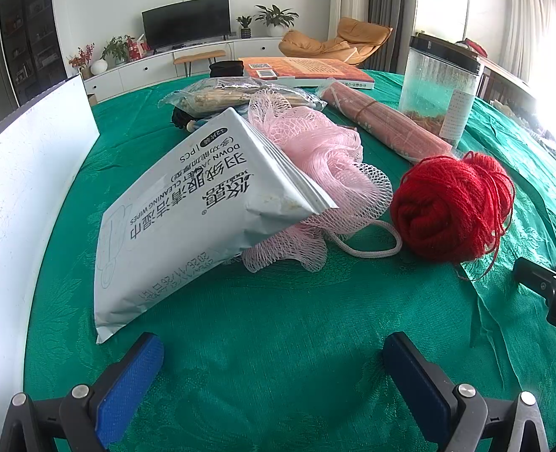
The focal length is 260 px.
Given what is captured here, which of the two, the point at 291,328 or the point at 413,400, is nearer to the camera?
the point at 413,400

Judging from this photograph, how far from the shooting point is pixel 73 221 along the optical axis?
16.7 centimetres

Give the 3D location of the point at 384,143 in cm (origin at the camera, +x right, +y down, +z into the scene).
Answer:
(10.6, -8.5, 23.7)

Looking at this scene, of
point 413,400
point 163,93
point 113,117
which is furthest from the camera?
point 163,93

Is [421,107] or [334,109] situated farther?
[334,109]

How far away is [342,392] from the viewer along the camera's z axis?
0.092 meters

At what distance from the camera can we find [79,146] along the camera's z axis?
0.228 m

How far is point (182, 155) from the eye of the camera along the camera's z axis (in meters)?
0.121

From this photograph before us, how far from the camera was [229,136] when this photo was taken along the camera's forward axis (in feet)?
0.364

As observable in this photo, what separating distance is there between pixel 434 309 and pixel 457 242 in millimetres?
39

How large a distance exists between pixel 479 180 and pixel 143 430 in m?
0.207

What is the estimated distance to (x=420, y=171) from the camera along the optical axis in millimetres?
120

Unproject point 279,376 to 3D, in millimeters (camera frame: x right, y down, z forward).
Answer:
(1, 64, 97)

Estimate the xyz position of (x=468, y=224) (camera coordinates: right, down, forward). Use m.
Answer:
(0.092, -0.004, 0.102)

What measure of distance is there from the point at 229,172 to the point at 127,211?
0.219 ft

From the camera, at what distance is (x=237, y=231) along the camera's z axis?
0.278ft

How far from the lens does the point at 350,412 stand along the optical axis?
8.5 centimetres

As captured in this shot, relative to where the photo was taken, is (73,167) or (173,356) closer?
(173,356)

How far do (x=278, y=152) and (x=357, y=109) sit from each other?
203 mm

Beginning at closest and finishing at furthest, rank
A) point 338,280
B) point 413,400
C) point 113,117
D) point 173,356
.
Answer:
point 413,400, point 173,356, point 338,280, point 113,117

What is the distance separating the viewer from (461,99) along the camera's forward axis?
192 millimetres

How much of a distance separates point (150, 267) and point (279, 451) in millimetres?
90

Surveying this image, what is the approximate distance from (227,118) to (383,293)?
12.0 cm
